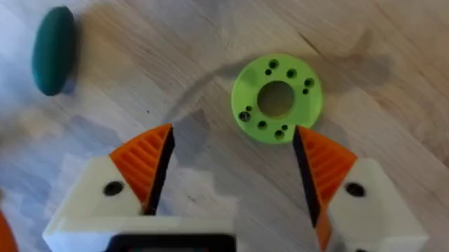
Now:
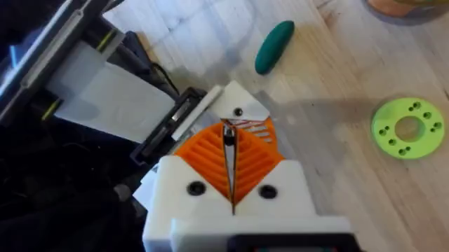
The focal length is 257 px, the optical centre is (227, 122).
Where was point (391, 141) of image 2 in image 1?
[260, 124]
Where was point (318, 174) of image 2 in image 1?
[193, 200]
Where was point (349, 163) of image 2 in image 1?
[224, 172]
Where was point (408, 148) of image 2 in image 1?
[285, 126]
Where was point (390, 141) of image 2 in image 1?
[260, 125]
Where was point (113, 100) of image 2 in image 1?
out of view
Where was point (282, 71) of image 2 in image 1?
[89, 79]
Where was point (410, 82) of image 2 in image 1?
[255, 38]
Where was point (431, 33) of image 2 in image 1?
out of view
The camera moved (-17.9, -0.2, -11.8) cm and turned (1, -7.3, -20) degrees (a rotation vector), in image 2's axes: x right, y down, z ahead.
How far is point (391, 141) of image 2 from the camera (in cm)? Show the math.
Same point in image 1: (260, 124)
Lens distortion: small
With the camera's turn undone = (260, 124) rotated by (-1, 7.3, 20) degrees = (290, 146)
Shift in x = 290 - 391 = -101 px
Pixels from centre = 290 - 227 = 63 px
Depth = (focal length * move right - pixels from centre * move ahead) / shift = (257 * (-17.9) - 63 * (-11.8)) / (-101) = (-4600.3 - (-743.4)) / (-101) = -3856.9 / (-101) = 38.2 cm
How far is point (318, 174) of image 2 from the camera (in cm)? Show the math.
Same point in image 1: (193, 200)
Lens distortion: small
With the camera's turn undone = (193, 200) rotated by (-1, 7.3, 20) degrees = (200, 193)
Shift in x = 200 - 318 = -118 px
Pixels from centre = 200 - 227 = -27 px
Depth = (focal length * move right - pixels from centre * move ahead) / shift = (257 * (-17.9) - (-27) * (-11.8)) / (-118) = (-4600.3 - 318.6) / (-118) = -4918.9 / (-118) = 41.7 cm
